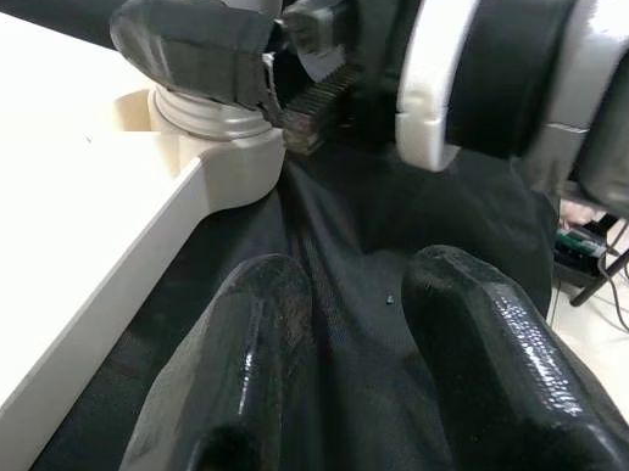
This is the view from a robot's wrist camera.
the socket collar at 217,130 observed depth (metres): 0.188
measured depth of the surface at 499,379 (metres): 0.063
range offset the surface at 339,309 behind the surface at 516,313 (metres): 0.140
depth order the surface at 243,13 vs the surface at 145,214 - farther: surface at 145,214
